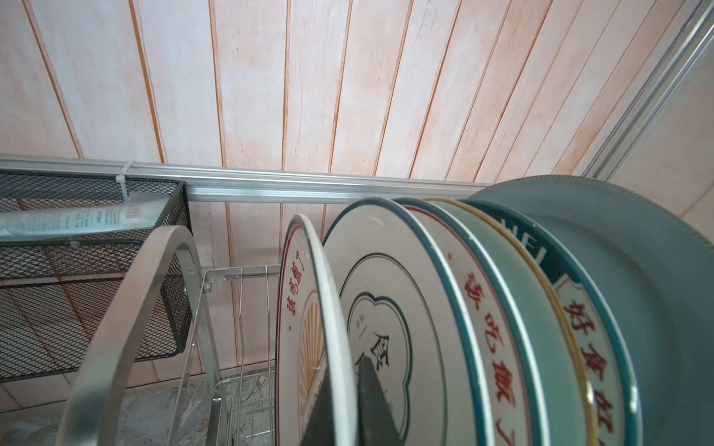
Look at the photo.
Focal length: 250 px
<question>how far forward along the approach axis is the large grey-teal plate @ (636, 270) relative to the finger tips
Use cm. Reply in plain English.</question>
<answer>The large grey-teal plate @ (636, 270): 6cm.</answer>
<question>Does reaching the orange sunburst @ (305, 327) mean moving the hand left or right? Reply in plain English.</question>
<answer>The orange sunburst @ (305, 327)? left.</answer>
<question>If I want the fingers aimed exactly at the large grey-teal plate @ (636, 270), how do I shift them without going forward in cm? Reply in plain English.</question>
<answer>Shift 17cm to the right and 0cm up.</answer>
